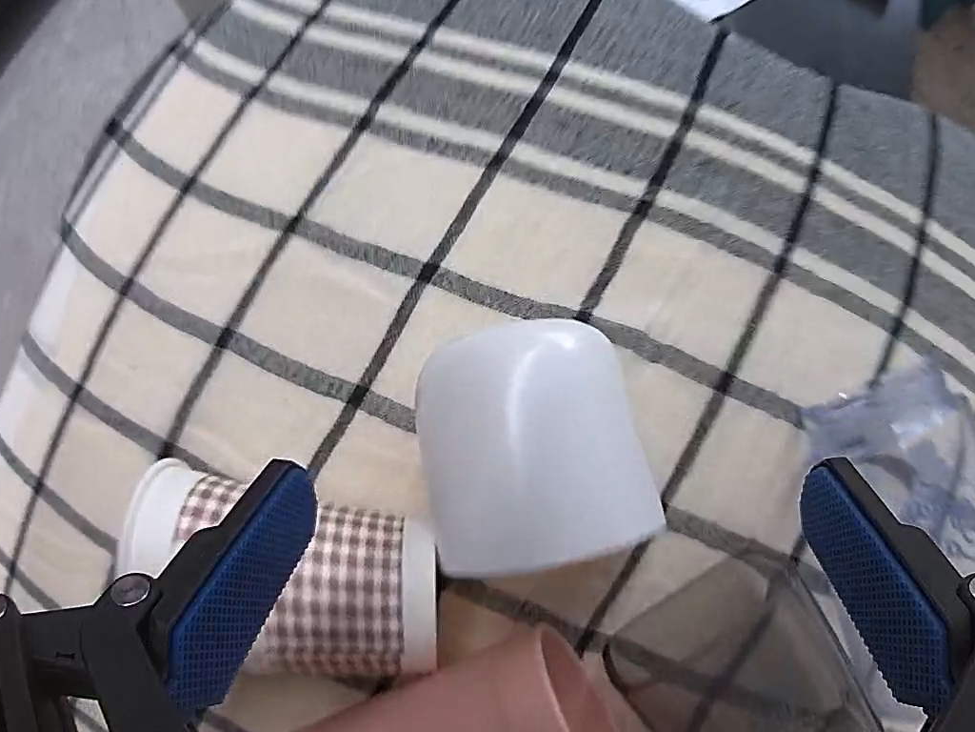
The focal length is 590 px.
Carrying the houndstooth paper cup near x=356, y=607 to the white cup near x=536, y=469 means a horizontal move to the right in the frame.
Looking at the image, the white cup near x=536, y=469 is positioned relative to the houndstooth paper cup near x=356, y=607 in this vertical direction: up.
